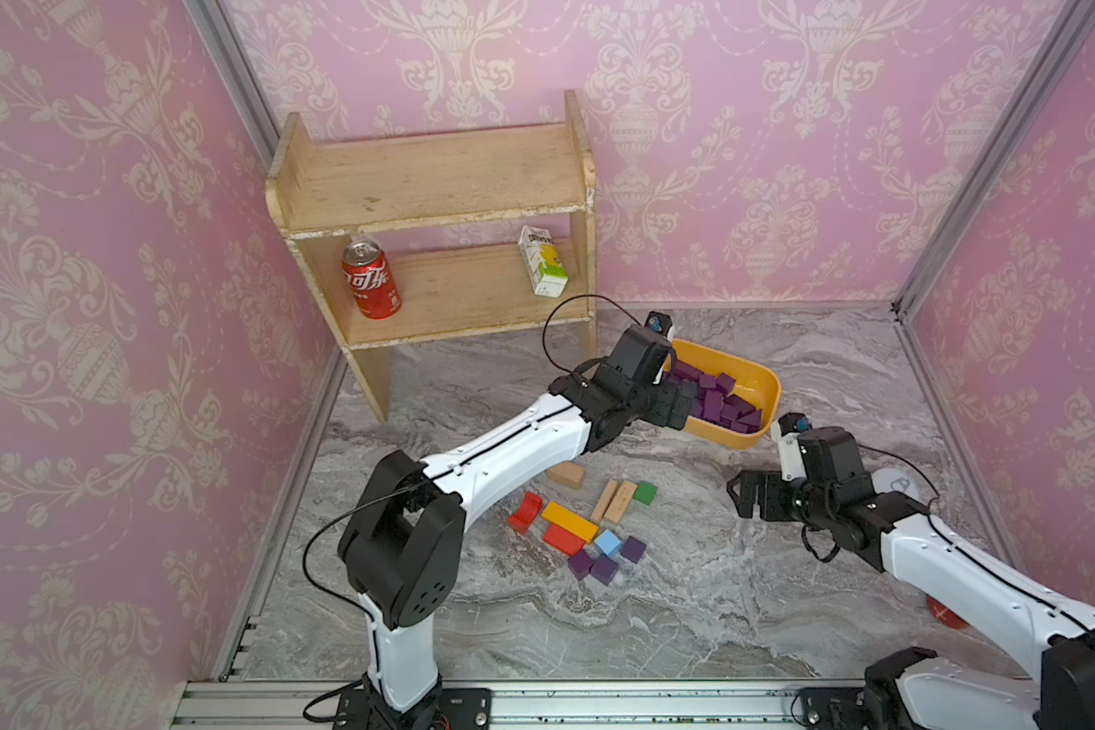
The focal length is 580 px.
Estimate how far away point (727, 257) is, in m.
1.169
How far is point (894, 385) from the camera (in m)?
1.107
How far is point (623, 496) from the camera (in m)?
0.944
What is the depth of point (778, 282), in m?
1.220
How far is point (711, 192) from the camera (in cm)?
105.1
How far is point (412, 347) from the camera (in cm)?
116.0
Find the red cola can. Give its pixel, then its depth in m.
(367, 272), 0.839 m
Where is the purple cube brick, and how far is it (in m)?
(603, 568), 0.862 m
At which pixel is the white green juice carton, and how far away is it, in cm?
(547, 275), 90.5 cm
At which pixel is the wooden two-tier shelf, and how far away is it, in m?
(419, 238), 1.133 m
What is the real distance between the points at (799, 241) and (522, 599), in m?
0.826
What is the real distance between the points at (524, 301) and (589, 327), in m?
0.114
